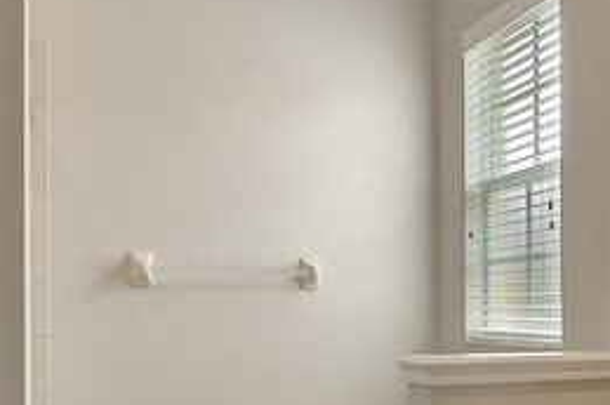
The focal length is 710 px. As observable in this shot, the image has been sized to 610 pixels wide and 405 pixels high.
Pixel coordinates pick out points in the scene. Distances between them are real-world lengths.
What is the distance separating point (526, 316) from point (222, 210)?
3.82ft

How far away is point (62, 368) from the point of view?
2.47m

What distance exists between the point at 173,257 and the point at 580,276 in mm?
1409

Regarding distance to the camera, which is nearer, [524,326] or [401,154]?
[524,326]

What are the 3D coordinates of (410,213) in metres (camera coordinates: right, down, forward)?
(0.45, 0.05, 2.95)

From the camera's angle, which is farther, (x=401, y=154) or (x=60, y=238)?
(x=401, y=154)

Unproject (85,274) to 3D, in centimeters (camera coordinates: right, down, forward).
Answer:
(-71, 26, 253)

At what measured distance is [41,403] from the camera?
235cm

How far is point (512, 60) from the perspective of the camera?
259 cm

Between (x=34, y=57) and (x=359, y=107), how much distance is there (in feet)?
3.73

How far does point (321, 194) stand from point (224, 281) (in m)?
0.51

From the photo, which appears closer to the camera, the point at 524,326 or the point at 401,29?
the point at 524,326

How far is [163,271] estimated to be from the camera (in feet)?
8.57

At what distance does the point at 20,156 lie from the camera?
4.41ft

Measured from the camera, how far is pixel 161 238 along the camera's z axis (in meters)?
2.63

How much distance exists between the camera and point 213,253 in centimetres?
268

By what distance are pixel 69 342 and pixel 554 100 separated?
70.6 inches

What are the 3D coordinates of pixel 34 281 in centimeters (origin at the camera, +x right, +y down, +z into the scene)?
(-83, 27, 241)

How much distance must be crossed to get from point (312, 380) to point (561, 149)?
1.26 metres

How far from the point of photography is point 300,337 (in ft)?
8.91

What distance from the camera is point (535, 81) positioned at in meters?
2.43
